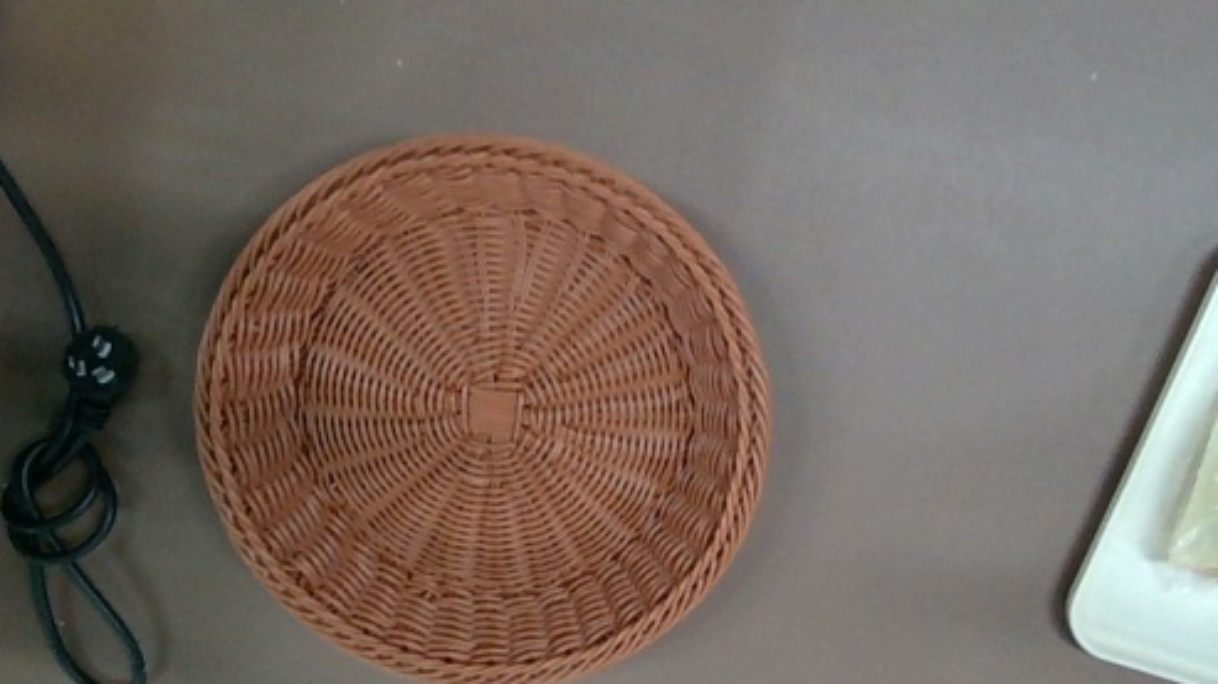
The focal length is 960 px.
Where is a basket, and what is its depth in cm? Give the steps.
Position in the image: (483, 411)
Opposite edges: (198, 376), (766, 447)
Size in pixels = √((766 - 198)² + (447 - 376)²) = 572 px
True size ≈ 29.0 cm
Depth = focal length · true size / size in pixels = 960 · 29.0 / 572 = 48.7 cm
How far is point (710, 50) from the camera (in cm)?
50.6
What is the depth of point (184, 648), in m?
0.570
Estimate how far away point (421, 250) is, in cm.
51.1
